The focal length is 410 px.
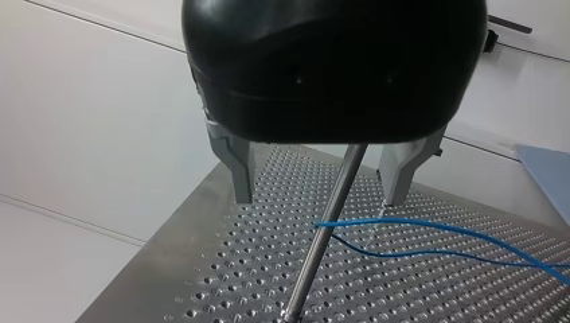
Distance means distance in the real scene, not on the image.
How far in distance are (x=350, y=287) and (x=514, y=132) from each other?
1.258m

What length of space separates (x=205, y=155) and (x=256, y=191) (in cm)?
80.4

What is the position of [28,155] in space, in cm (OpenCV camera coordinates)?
(-86.1, -6.2, 135.3)

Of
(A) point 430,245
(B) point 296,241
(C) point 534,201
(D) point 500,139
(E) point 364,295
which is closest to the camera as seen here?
(E) point 364,295

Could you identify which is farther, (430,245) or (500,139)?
(500,139)

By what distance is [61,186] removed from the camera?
1.379 m

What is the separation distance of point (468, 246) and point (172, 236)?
39.6cm

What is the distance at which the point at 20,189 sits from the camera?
4.606 feet

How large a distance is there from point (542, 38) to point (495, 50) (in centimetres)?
14.0

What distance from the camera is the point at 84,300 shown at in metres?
1.145

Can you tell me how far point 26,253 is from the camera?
4.067ft

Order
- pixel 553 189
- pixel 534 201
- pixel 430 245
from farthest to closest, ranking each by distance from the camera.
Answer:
1. pixel 534 201
2. pixel 553 189
3. pixel 430 245

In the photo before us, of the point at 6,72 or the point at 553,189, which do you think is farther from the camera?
the point at 6,72

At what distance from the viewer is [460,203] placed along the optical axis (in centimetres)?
72.5

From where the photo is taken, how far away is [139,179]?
4.380 feet

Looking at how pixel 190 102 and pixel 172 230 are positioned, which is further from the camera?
pixel 190 102

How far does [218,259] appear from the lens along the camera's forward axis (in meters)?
0.356

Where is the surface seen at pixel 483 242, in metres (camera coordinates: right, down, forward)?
(0.275, 0.098, 0.583)

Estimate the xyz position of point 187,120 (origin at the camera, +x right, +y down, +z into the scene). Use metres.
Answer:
(-0.310, -0.163, 1.240)

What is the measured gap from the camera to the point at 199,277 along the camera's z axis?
32.6cm

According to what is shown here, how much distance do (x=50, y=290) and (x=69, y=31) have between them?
73.8cm

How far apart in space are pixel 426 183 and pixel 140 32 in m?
0.941

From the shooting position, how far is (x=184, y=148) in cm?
127.6
